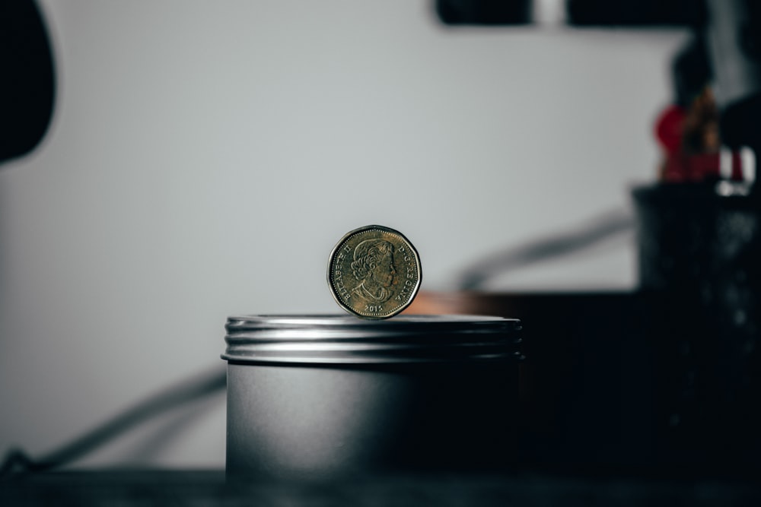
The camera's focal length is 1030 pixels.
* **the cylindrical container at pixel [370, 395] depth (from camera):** 272 mm
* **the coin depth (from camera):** 306 mm
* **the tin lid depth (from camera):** 275 mm
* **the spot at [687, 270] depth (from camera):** 360 mm
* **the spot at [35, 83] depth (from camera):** 320 mm
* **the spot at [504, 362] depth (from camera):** 284 mm
